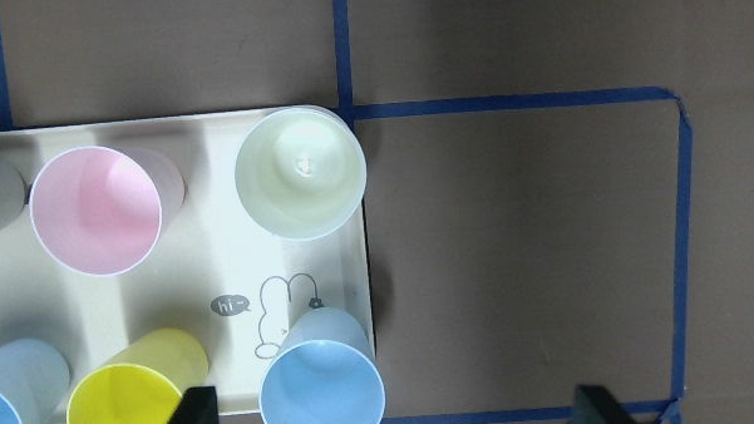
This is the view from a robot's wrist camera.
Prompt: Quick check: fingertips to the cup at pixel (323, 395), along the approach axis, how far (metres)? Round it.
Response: 0.24 metres.

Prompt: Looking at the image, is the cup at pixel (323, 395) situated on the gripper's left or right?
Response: Left.

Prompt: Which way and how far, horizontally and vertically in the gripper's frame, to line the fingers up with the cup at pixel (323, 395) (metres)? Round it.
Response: Left by 0.04 metres, down by 0.12 metres.

